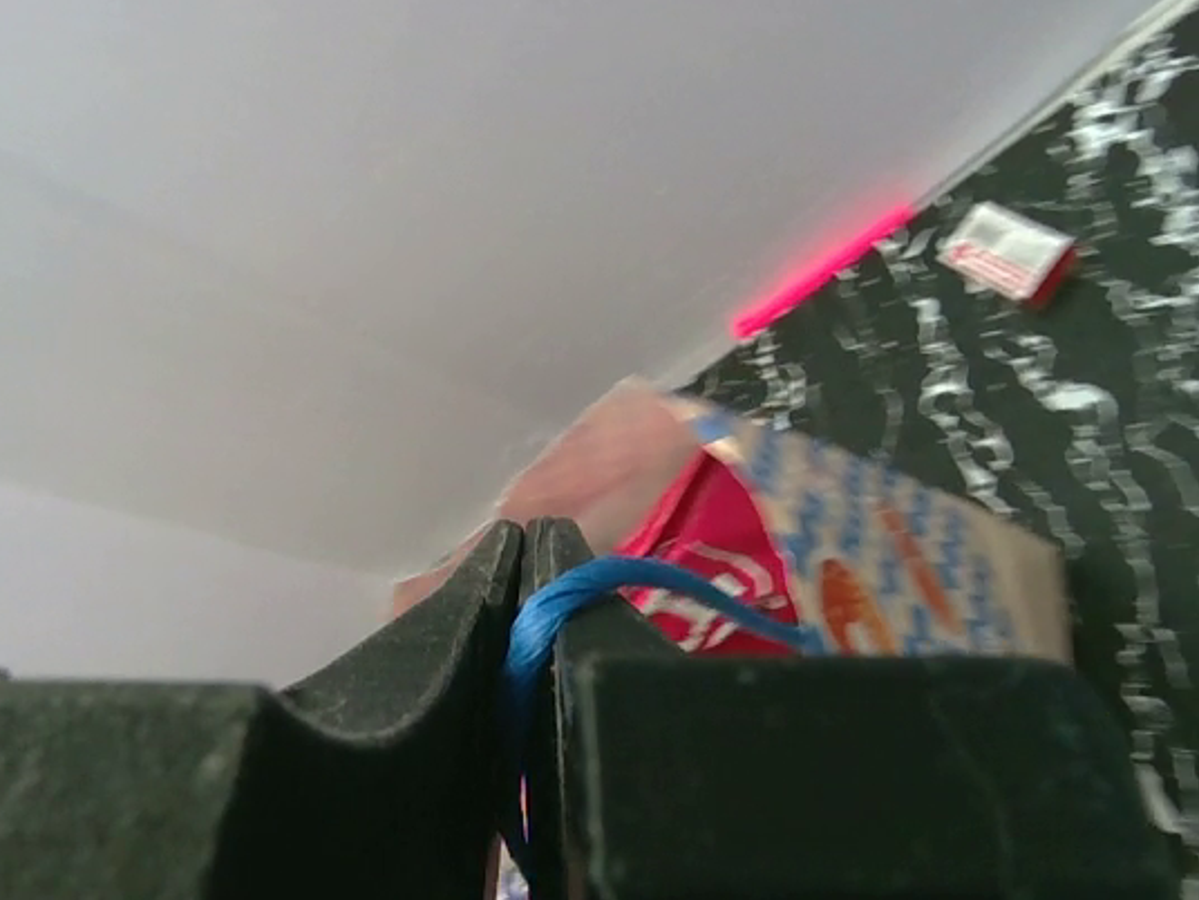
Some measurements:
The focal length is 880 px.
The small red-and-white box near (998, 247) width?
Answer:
around 4.1 centimeters
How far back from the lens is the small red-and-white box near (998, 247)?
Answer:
around 48.5 centimeters
